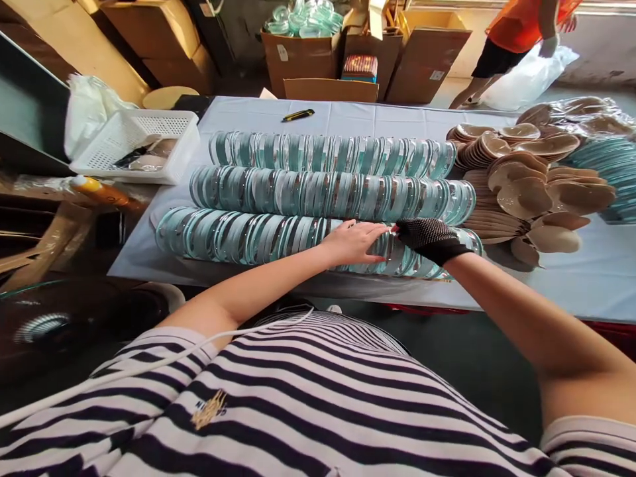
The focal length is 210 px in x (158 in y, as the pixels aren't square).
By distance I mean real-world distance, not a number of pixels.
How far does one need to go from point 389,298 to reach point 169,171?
90.6cm

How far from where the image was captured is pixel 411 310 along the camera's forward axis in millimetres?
1170

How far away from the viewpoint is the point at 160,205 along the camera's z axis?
2.510 feet

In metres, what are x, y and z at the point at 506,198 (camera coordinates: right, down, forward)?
(0.576, -0.160, 0.618)

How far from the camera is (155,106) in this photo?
1.08 m

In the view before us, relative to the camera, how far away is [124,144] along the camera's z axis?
82.8 cm

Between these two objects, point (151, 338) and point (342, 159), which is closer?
point (151, 338)

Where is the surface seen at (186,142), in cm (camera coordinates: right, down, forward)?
(-47.6, -46.1, 76.2)

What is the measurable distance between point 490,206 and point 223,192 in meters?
0.79

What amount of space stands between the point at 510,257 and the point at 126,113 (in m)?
1.55

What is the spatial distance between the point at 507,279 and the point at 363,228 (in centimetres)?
23.7

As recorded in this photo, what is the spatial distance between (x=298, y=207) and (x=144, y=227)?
59.0 cm

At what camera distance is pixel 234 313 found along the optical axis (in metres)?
0.30

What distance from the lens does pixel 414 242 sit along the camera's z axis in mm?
371

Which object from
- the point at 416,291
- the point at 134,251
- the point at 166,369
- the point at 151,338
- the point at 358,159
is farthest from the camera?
the point at 134,251

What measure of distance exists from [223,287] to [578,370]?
0.42 meters

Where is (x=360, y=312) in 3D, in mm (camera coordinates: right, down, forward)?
(266, 600, 1292)

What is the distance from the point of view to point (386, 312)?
1.31 meters

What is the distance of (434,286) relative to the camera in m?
0.62

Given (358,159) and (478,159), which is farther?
(478,159)

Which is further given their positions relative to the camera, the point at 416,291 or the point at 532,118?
the point at 532,118

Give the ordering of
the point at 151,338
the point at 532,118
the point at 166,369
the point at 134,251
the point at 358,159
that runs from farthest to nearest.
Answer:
the point at 532,118, the point at 134,251, the point at 358,159, the point at 151,338, the point at 166,369

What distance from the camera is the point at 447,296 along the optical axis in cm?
60.3
